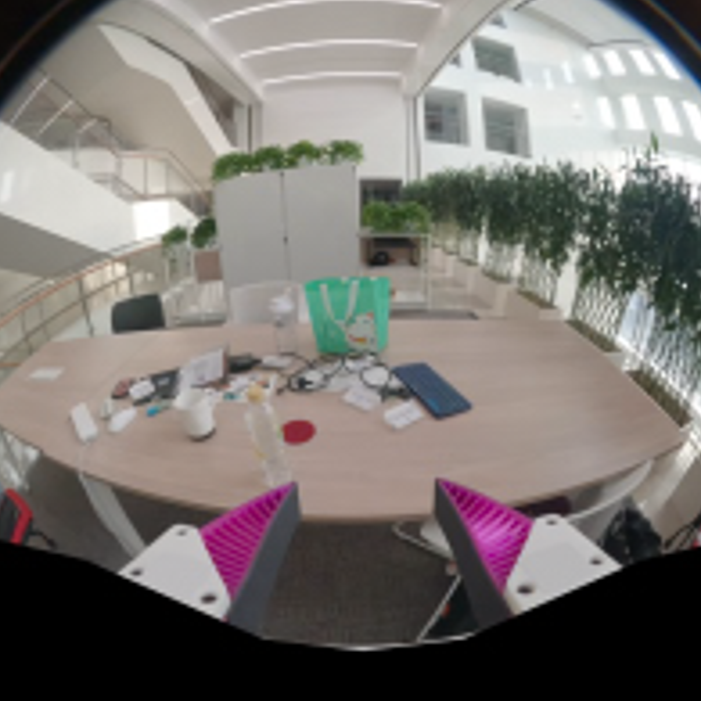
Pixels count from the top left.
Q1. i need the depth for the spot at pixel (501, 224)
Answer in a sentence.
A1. Measured from the camera, the spot at pixel (501, 224) is 128 in away.

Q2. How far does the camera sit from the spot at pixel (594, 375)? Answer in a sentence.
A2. From where the picture was taken, the spot at pixel (594, 375) is about 34 in away.

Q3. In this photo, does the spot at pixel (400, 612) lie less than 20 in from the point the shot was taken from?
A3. nope

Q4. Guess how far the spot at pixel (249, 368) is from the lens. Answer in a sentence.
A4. Measured from the camera, the spot at pixel (249, 368) is 40 in away.

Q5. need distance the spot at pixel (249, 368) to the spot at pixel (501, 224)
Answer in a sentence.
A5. Between the spot at pixel (249, 368) and the spot at pixel (501, 224), the distance is 136 in.

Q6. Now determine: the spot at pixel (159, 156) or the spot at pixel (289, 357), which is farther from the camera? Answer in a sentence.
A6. In terms of distance to the camera, between the spot at pixel (159, 156) and the spot at pixel (289, 357) the larger belongs to the spot at pixel (159, 156).

